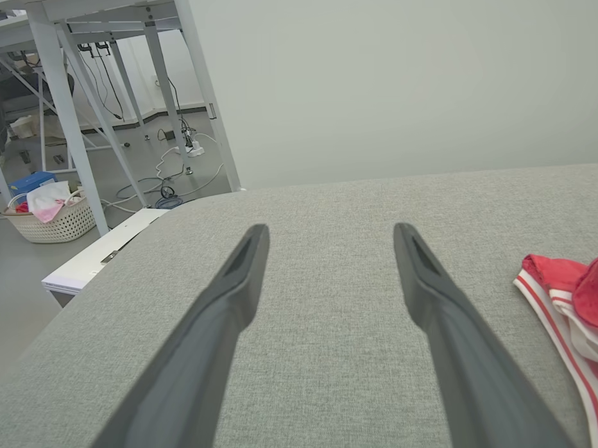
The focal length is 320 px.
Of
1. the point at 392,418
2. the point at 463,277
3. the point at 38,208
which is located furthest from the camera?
the point at 38,208

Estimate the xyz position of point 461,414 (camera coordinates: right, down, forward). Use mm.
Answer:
(32, 38, 60)

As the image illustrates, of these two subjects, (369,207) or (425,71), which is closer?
(369,207)

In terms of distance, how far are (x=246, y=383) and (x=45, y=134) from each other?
2761 mm

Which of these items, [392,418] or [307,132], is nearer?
[392,418]

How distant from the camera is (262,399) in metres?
0.220

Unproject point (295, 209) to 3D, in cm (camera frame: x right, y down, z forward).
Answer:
(-0.4, -2.0, 42.2)

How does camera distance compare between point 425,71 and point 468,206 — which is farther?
point 425,71

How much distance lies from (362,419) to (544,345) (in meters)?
0.135

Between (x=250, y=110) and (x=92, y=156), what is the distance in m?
2.203

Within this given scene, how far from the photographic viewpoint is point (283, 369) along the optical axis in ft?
0.766

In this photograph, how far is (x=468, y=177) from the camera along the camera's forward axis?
0.427 m

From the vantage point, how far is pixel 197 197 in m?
1.454

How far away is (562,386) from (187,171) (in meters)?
1.747

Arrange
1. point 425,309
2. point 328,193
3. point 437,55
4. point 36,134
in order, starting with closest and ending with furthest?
1. point 425,309
2. point 328,193
3. point 437,55
4. point 36,134

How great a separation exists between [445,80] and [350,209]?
0.398 m

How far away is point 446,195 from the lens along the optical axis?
0.386m

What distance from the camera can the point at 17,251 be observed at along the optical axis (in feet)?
4.374

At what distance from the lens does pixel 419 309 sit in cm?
8.3

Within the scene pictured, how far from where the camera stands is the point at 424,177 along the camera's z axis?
455mm

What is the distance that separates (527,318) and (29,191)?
5.794ft

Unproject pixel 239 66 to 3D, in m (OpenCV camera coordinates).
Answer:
(-0.124, -0.330, 0.644)

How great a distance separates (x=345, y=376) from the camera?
220 millimetres
